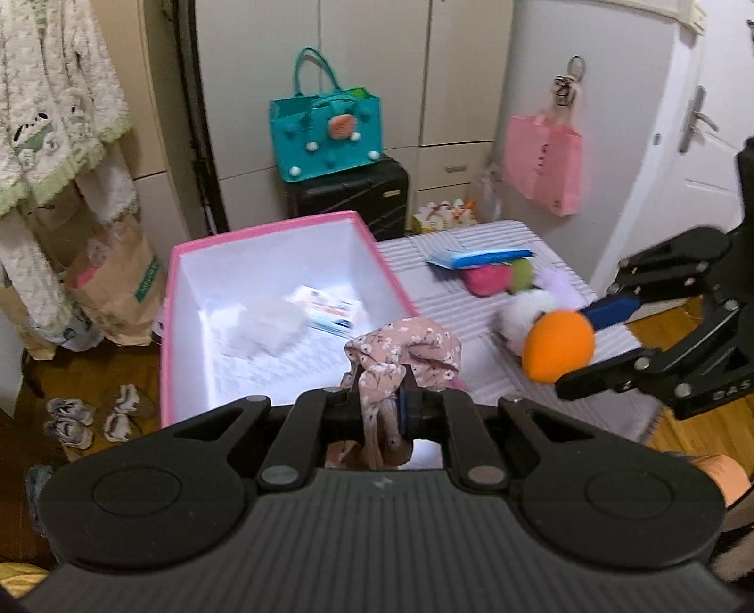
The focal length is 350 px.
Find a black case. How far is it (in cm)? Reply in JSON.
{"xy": [375, 190], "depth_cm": 97.2}
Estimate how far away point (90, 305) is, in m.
0.754
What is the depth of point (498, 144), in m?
1.269
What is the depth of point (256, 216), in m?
1.111
